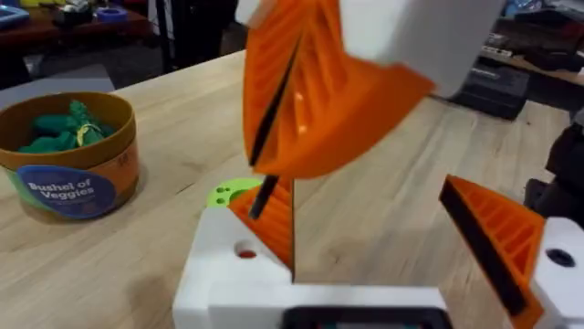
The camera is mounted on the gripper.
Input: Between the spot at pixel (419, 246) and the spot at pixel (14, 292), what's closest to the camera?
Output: The spot at pixel (14, 292) is closer to the camera.
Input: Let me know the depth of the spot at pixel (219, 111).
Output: It's 0.601 metres away.
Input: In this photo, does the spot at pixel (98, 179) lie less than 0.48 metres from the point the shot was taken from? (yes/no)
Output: Yes
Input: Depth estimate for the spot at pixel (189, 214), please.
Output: The depth is 0.388 metres.
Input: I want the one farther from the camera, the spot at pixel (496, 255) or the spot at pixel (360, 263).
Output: That would be the spot at pixel (360, 263).
